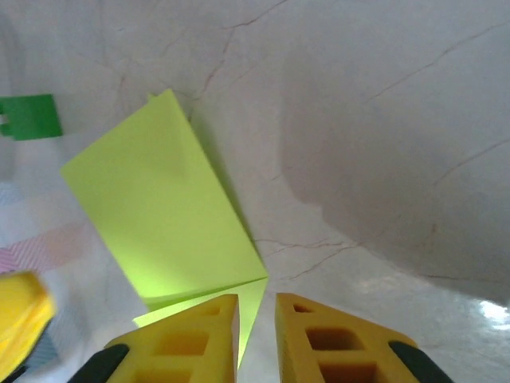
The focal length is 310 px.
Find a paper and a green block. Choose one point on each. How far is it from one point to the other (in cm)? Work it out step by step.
Paper: pixel (146, 185), depth ≈ 14.9 cm
Green block: pixel (30, 116), depth ≈ 22.5 cm
Difference in the image plane ≈ 12.2 cm
Depth difference = 22.5 − 14.9 = 7.6 cm
Distance = √(difference in the image plane² + depth difference²) = √(12.2² + 7.6²) = 14.4 cm
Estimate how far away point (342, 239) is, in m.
0.108
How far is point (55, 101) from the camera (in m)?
0.231
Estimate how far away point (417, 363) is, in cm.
5.6
